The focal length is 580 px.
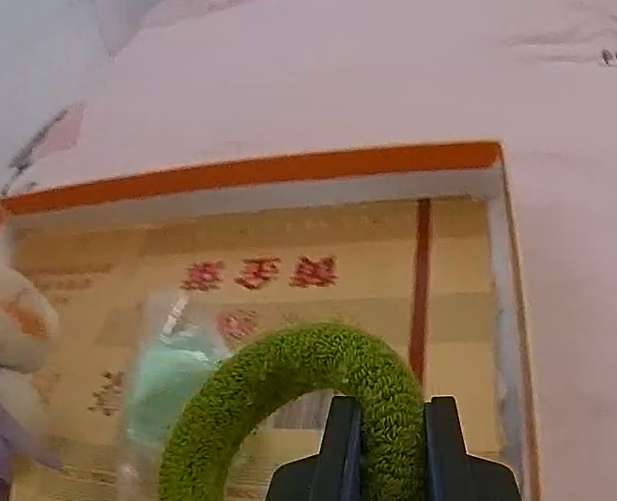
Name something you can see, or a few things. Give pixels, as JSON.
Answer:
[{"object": "green fuzzy ring", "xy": [295, 401]}]

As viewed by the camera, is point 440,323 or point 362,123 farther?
point 362,123

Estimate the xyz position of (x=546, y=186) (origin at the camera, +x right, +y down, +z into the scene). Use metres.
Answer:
(0.119, -0.033, 0.273)

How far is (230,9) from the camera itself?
591 mm

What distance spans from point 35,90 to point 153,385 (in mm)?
473

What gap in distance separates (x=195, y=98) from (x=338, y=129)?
148mm

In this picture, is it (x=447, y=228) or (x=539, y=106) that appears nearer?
(x=447, y=228)

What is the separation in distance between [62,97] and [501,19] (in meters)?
0.45

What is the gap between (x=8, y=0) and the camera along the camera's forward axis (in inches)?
19.17

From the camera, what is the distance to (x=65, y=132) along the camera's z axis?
474 mm

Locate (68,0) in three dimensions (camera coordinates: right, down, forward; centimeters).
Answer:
(-28.5, -28.3, 58.4)

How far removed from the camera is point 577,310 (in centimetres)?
21.4

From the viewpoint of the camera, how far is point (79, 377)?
0.811ft

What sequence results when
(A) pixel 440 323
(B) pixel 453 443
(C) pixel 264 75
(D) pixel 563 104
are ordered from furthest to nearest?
1. (C) pixel 264 75
2. (D) pixel 563 104
3. (A) pixel 440 323
4. (B) pixel 453 443

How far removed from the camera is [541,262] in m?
0.24

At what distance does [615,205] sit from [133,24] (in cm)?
68.0

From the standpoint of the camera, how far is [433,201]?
275mm

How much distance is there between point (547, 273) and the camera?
0.761 feet
